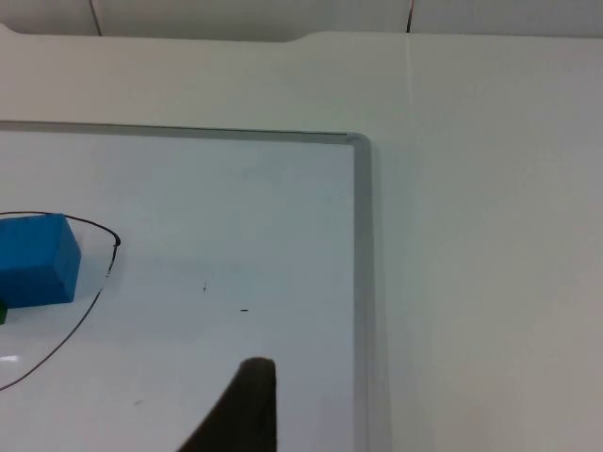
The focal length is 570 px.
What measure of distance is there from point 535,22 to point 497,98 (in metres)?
0.148

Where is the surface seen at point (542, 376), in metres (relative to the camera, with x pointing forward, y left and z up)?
(0.412, -0.172, -0.096)

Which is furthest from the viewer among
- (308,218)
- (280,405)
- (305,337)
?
(308,218)

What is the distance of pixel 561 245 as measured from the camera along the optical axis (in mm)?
490

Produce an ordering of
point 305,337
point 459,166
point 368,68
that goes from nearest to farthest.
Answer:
point 305,337 → point 459,166 → point 368,68

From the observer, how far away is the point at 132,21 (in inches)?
28.74

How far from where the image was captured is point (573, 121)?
0.600m

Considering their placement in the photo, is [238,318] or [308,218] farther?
[308,218]

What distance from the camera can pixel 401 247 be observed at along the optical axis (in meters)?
0.488

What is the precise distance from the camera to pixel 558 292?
0.459m

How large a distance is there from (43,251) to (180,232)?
116mm

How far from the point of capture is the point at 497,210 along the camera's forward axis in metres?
0.517

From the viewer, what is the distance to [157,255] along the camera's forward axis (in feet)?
1.571

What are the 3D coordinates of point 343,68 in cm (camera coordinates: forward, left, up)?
(66.6, -5.0, 20.1)

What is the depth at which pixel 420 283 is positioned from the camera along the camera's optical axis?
1.521 feet

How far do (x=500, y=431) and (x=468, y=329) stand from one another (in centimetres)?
7.9

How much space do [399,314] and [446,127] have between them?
24.0 cm

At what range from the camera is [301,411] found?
1.291ft

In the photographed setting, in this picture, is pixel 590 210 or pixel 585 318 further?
pixel 590 210

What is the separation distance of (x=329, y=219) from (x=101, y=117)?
0.277 m

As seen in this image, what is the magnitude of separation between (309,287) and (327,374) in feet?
0.250

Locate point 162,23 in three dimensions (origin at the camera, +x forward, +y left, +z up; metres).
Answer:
(0.730, 0.174, 0.276)

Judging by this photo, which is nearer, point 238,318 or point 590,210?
point 238,318
